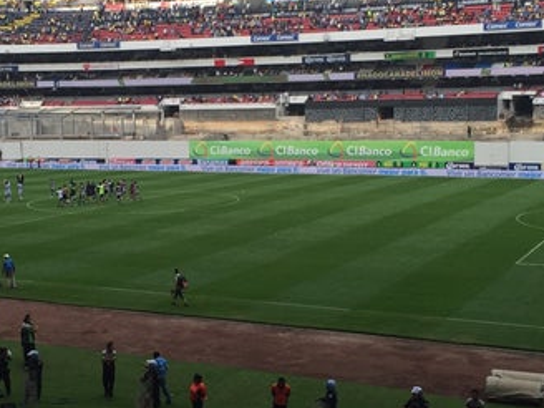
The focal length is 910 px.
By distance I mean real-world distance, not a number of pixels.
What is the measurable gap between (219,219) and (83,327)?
766 inches

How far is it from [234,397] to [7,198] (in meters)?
36.9

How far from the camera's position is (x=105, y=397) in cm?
1869

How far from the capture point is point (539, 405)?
1845cm

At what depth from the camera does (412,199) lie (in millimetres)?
51665

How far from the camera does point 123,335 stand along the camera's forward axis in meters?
23.5

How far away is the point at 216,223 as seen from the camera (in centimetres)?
4217

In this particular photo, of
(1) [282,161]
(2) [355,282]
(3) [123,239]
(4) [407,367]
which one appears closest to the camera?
(4) [407,367]

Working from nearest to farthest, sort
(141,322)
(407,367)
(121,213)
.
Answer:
(407,367) < (141,322) < (121,213)

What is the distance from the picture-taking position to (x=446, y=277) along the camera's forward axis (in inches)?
1179

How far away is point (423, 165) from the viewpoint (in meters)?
72.7

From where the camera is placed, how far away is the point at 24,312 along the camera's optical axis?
84.5ft

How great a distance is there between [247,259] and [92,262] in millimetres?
5629

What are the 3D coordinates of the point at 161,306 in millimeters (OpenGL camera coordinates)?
(-3217, -2974, -26457)

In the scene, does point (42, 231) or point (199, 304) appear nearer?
point (199, 304)

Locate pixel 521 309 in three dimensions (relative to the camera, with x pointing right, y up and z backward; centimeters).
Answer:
(693, -294, -2600)

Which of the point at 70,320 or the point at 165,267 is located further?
the point at 165,267

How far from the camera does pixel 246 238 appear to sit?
3776 centimetres

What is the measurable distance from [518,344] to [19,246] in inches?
831

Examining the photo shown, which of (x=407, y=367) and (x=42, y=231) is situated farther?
(x=42, y=231)

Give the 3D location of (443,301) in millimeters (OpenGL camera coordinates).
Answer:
(4956, -2815, -26890)

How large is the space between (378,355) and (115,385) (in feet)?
20.8

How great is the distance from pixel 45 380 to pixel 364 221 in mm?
24769
